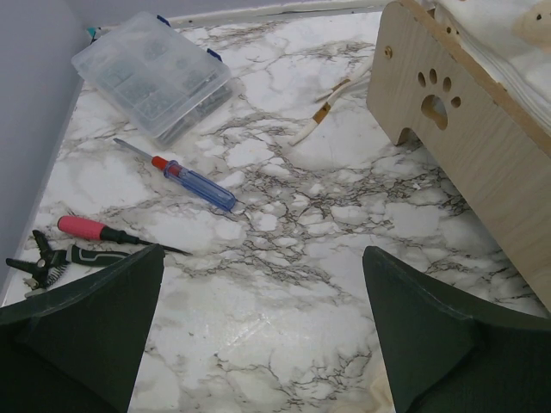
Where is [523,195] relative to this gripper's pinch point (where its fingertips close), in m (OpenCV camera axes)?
(0.185, -0.030, 0.095)

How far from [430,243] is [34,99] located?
0.55 meters

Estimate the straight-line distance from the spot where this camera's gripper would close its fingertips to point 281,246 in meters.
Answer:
0.22

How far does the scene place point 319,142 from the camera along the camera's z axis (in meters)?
0.42

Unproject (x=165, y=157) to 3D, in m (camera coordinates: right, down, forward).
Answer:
(-0.145, -0.069, 0.433)

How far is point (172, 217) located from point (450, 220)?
309mm

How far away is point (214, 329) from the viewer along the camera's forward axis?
0.34m

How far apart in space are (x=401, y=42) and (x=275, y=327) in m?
0.29

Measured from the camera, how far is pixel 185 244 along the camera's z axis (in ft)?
1.24

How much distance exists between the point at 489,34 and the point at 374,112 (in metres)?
0.16

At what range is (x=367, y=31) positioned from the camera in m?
0.49

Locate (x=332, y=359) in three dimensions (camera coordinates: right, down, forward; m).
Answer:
(0.051, 0.138, 0.312)

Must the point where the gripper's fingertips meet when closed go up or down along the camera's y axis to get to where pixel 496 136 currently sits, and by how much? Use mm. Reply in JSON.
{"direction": "up", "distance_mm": 74}

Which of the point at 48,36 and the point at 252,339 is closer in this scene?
the point at 252,339

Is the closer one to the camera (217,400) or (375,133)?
(217,400)

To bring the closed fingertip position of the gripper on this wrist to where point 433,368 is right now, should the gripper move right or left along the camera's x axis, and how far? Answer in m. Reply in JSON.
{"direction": "right", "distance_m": 0.046}

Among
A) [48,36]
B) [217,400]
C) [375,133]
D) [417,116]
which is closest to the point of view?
[217,400]

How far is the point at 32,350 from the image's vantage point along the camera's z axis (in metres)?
0.07

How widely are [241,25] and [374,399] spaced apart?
532mm

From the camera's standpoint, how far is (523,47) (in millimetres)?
242

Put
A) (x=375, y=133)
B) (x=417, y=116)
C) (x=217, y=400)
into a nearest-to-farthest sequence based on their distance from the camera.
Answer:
(x=217, y=400)
(x=417, y=116)
(x=375, y=133)

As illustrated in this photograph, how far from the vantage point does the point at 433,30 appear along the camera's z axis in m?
0.27

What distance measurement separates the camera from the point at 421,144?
0.40m

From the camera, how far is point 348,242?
35.9cm

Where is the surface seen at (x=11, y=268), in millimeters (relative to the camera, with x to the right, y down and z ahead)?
(-309, 67, 387)

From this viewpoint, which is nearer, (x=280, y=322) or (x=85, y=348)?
(x=85, y=348)

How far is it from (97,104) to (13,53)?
0.370 feet
